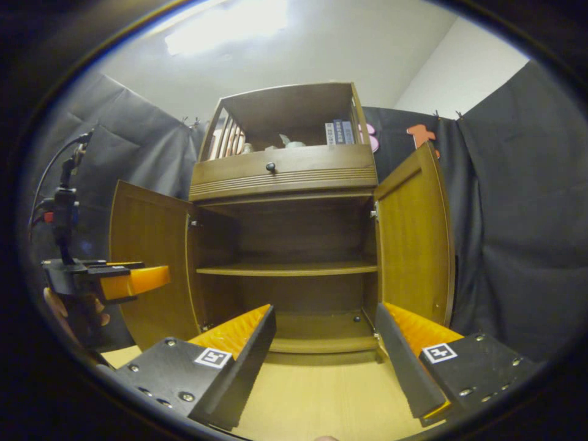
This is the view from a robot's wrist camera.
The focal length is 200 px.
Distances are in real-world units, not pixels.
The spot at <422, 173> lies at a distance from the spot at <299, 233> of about 0.648 m.
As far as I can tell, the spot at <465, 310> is 0.691 m from the camera.
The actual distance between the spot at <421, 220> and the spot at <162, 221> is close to 0.571 m.
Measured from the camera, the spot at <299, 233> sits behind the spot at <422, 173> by 0.608 m.
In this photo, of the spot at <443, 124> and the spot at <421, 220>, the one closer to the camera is the spot at <421, 220>.
